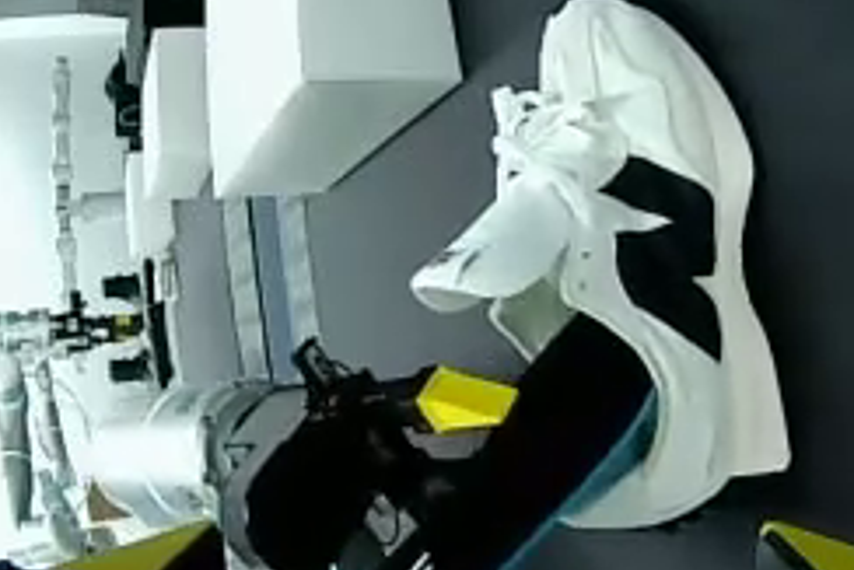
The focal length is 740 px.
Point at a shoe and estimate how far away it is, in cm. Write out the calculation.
Pixel: (624, 162)
Endpoints: (501, 91), (758, 471)
Apparent size = sqrt((758 - 501)^2 + (471 - 91)^2) = 459 px
Physical size: about 24.4 cm
Distance = focal length * physical size / apparent size = 740 * 24.4 / 459 = 39.3 cm
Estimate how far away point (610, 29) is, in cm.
37.3
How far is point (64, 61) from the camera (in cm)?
361.6
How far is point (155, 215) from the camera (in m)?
2.51
